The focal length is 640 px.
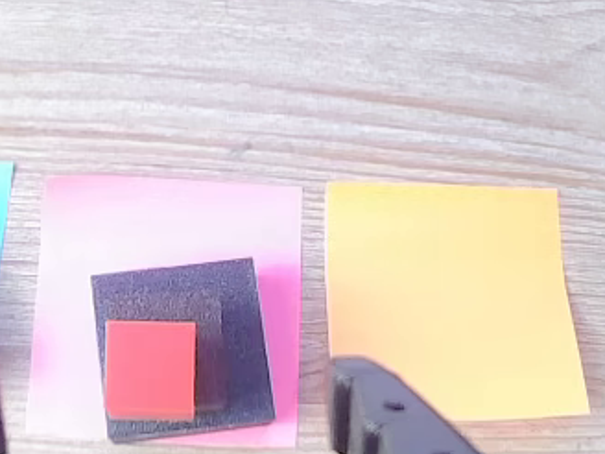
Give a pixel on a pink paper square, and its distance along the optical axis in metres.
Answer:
(165, 224), 0.315 metres

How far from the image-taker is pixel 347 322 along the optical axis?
0.317 m

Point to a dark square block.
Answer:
[231, 347]

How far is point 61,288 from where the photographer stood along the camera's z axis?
301mm

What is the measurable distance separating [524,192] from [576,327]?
0.229 ft

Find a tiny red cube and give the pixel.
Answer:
[148, 371]

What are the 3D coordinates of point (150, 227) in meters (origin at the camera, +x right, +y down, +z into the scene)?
(-0.075, 0.001, 0.313)

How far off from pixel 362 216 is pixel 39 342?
0.168 meters

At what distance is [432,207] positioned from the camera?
0.337 metres

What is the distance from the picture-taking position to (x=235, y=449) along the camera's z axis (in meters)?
0.300

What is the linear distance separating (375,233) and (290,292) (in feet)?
0.177

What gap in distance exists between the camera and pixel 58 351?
0.965ft

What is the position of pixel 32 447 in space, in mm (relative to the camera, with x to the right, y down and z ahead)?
(-121, 99, 286)

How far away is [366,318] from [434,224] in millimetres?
61

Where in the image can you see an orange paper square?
(450, 299)

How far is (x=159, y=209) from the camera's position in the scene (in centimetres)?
31.6

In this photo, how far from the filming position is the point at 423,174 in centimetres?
33.8

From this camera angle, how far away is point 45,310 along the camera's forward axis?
0.976 ft
